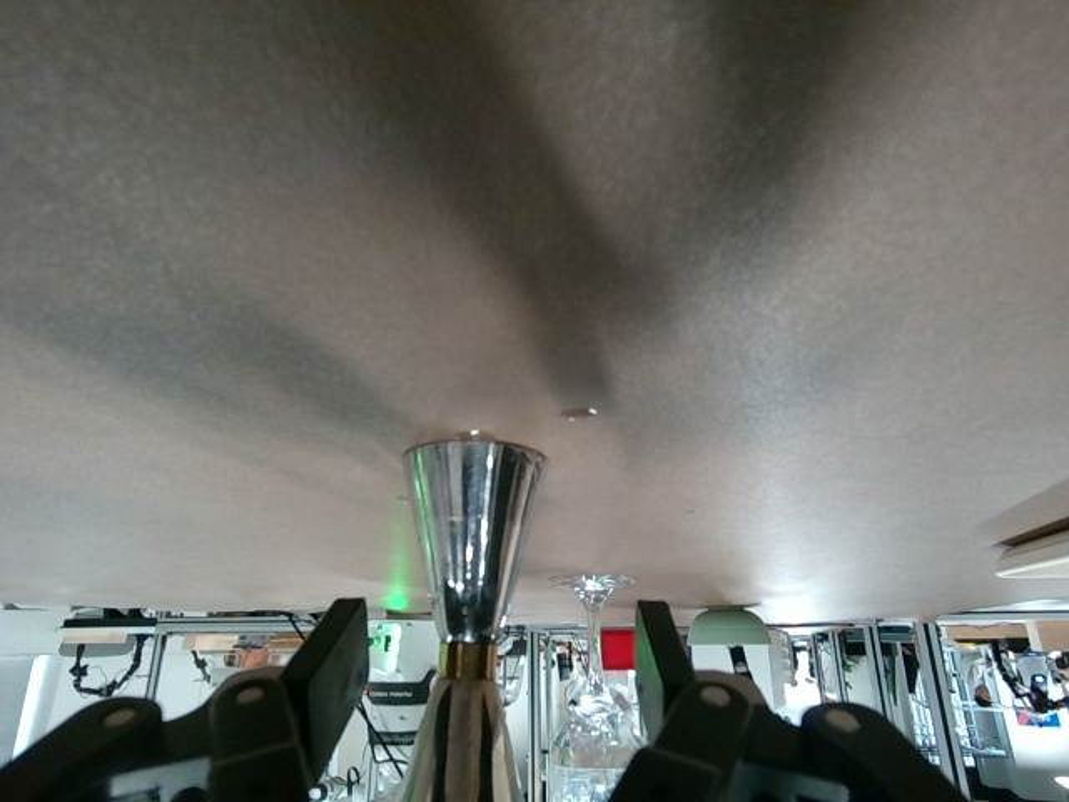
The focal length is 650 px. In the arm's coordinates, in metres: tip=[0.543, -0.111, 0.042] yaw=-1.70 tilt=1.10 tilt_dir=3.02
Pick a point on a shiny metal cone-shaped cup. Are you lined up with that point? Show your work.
Shiny metal cone-shaped cup: at (473, 485)
Spot straight below the gripper: (499, 652)
Error right in the image ~ -0.006 m
Error up in the image ~ 0.014 m
Image right, in the arm's axes = (cos(yaw), sin(yaw)) = (cos(-1.70), sin(-1.70)) = (-0.129, -0.992)
Image up, in the arm's axes = (-sin(yaw), cos(yaw)) = (0.992, -0.129)
Move = error right * image right + error up * image up = -0.006 * (-0.129, -0.992) + 0.014 * (0.992, -0.129) = (0.015, 0.004) m
New position = tip + move = (0.543, -0.111) + (0.015, 0.004) = (0.558, -0.107) m
Length of the move = sqrt(0.015**2 + 0.004**2) = 0.016 m
Lined up (within 0.02 m)? 0.016 < 0.02, so yes
